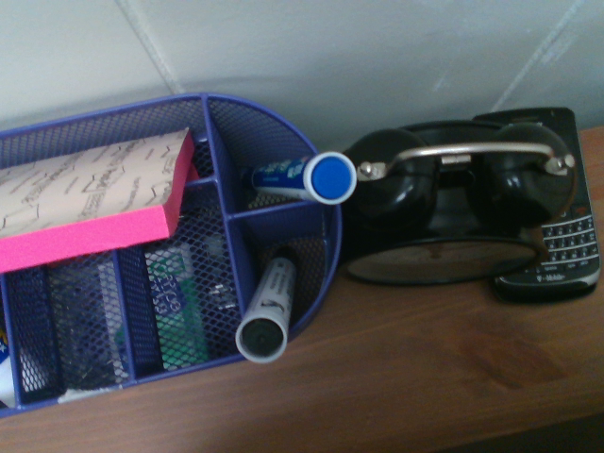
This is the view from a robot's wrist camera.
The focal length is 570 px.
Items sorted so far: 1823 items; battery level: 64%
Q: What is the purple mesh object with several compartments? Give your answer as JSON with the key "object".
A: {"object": "desk organizer"}
Q: If I drew a straight line from the point @ column 452, row 208 to point column 217, row 328, how long would it be (millimeters)? Just the number.
A: 135
Q: Is the camera closer to the point @ column 452, row 208 than to point column 217, row 328?
A: Yes
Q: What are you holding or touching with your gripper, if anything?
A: Nothing that can be seen
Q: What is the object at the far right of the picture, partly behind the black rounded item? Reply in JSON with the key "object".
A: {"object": "black phone with a keyboard"}
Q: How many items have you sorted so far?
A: 1823 items
